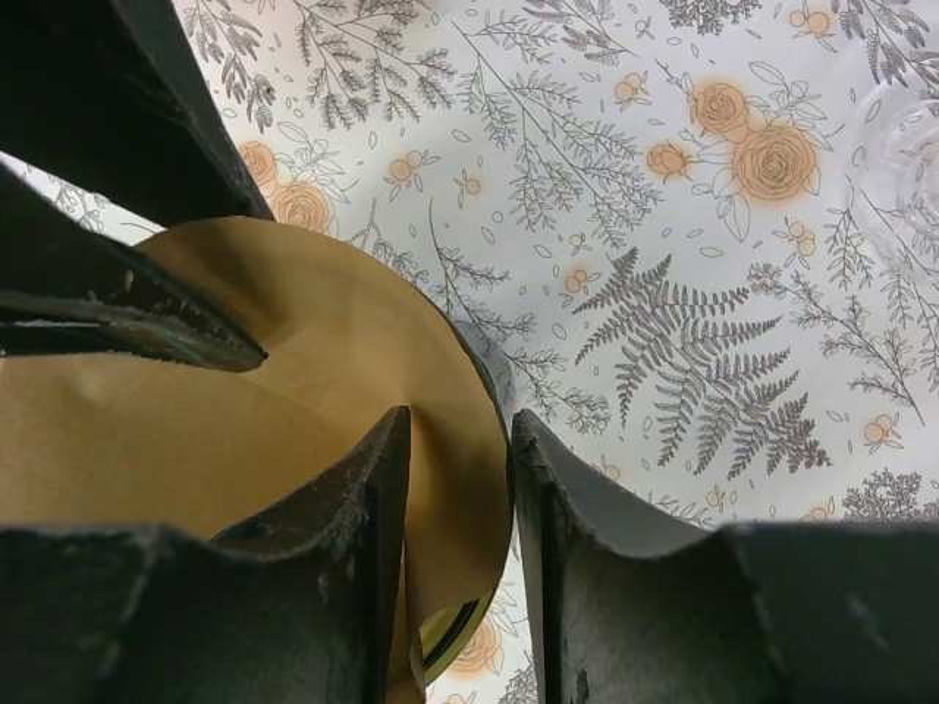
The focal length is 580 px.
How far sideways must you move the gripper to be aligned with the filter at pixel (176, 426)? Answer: 7.0 centimetres left
